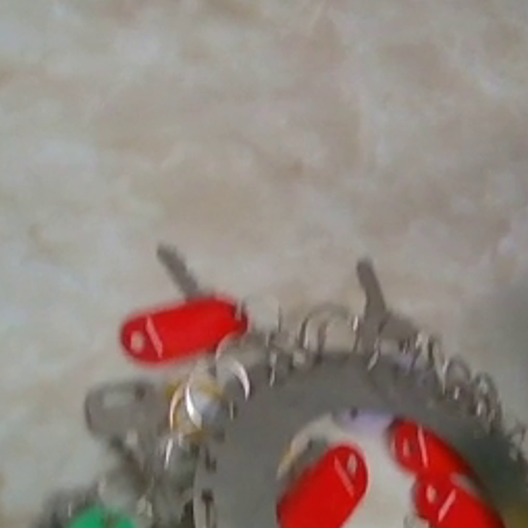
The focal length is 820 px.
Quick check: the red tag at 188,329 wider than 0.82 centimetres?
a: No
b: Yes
b
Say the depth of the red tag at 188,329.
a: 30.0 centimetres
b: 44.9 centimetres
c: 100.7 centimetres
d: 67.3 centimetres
a
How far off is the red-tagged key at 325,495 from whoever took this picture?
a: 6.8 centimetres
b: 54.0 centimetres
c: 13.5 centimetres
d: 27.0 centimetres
d
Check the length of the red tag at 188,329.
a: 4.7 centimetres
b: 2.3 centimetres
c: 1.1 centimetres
a
